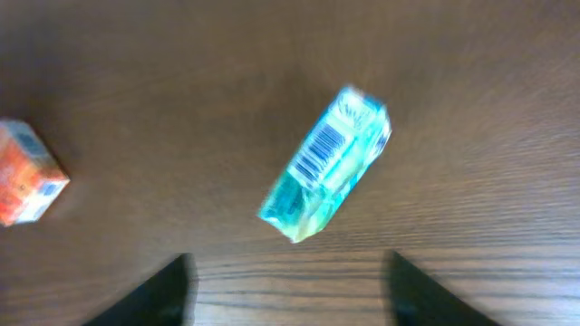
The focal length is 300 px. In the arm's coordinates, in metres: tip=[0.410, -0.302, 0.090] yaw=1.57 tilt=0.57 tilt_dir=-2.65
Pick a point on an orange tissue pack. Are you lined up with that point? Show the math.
Orange tissue pack: pixel (33, 177)
Spot straight below the gripper: (333, 223)
Offset right in the picture ≈ -0.234 m
Offset up in the picture ≈ 0.025 m
Picture right, in the arm's axes = (cos(yaw), sin(yaw)) = (cos(1.57), sin(1.57)) = (0.001, 1.000)
Picture up, in the arm's axes = (-sin(yaw), cos(yaw)) = (-1.000, 0.001)
Move = offset right × picture right + offset up × picture up = -0.234 × (0.001, 1.000) + 0.025 × (-1.000, 0.001) = (-0.025, -0.234) m
Target = tip + move = (0.410, -0.302) + (-0.025, -0.234) = (0.385, -0.536) m
Length of the move = √((-0.025)² + (-0.234)²) = 0.235 m
Lined up (within 0.02 m)? 0.235 ≥ 0.02, so no
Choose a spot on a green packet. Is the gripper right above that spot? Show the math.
Green packet: pixel (345, 140)
Spot straight below the gripper: (333, 223)
Offset right in the picture ≈ 0.014 m
Offset up in the picture ≈ 0.046 m
Picture right, in the arm's axes = (cos(yaw), sin(yaw)) = (cos(1.57), sin(1.57)) = (0.001, 1.000)
Picture up, in the arm's axes = (-sin(yaw), cos(yaw)) = (-1.000, 0.001)
Move = offset right × picture right + offset up × picture up = 0.014 × (0.001, 1.000) + 0.046 × (-1.000, 0.001) = (-0.046, 0.014) m
Target = tip + move = (0.410, -0.302) + (-0.046, 0.014) = (0.364, -0.288) m
Length of the move = √((-0.046)² + 0.014²) = 0.048 m
Lined up (within 0.02 m)? 0.048 ≥ 0.02, so no
